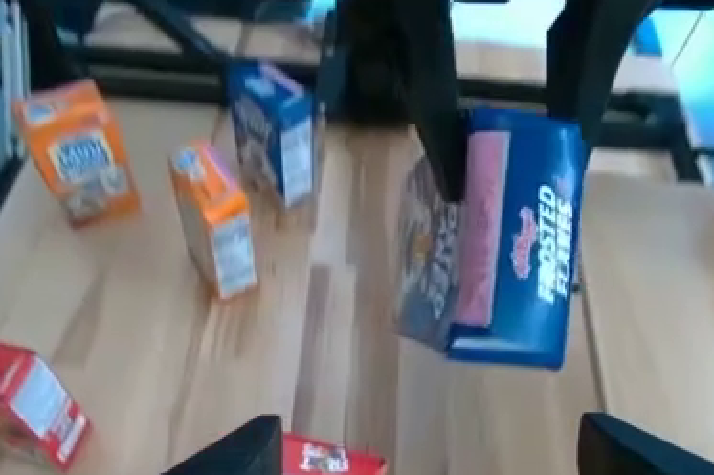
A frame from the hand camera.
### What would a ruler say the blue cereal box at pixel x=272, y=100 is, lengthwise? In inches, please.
I'd guess 4.6 in.

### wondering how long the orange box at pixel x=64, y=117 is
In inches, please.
About 4.9 in.

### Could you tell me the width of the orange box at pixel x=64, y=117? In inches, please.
Just about 2.9 in.

